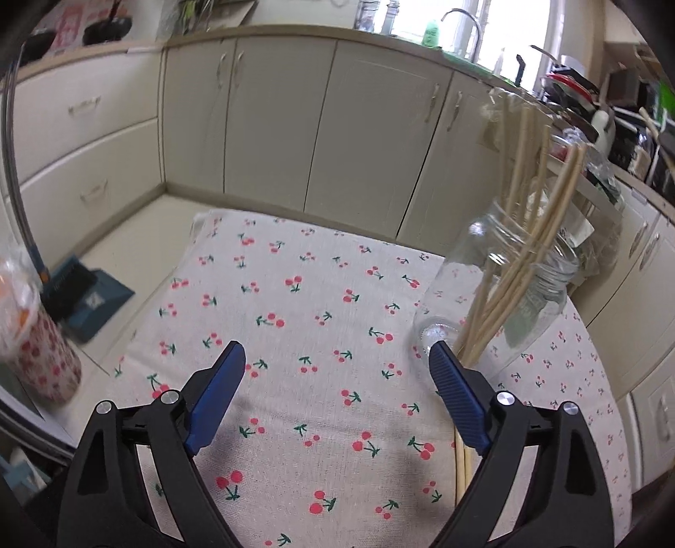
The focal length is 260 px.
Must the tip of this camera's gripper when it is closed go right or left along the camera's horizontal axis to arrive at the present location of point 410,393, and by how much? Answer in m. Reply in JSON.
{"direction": "right", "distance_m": 0.050}

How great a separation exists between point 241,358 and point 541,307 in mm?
157

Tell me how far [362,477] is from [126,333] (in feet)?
2.384

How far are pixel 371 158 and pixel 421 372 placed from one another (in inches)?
31.13

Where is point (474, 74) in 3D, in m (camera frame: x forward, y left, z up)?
(0.530, -0.426, 0.613)

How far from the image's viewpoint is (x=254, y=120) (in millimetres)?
789

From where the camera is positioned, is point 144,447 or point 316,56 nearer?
point 144,447

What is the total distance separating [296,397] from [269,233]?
160 millimetres

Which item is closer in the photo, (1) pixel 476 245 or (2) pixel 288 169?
(1) pixel 476 245

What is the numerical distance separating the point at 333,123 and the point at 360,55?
25.7 cm

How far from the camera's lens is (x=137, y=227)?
846mm

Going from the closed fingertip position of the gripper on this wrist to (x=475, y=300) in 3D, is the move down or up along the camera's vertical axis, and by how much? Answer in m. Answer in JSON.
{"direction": "up", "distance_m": 0.019}

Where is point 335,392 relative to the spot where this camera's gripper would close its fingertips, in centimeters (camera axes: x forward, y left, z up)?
(1.6, 0.0, -3.7)

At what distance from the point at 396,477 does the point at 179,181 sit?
1308 mm

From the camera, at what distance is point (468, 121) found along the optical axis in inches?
25.02

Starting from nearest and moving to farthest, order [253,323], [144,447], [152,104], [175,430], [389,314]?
[175,430], [144,447], [253,323], [389,314], [152,104]

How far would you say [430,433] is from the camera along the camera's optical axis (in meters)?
0.134

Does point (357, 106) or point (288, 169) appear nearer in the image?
point (357, 106)

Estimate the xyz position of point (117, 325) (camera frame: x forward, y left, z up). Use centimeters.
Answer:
(53.6, 62.1, -14.5)

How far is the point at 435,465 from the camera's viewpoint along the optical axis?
117 mm

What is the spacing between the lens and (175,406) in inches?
2.46

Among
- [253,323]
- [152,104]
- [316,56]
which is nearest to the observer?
[253,323]

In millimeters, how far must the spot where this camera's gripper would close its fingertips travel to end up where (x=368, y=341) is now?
58

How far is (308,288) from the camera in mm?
206

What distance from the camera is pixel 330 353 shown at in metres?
0.166

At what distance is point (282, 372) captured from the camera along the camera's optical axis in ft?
0.485

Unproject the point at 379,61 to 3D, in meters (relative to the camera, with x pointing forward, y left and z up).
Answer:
(0.591, -0.135, 0.653)
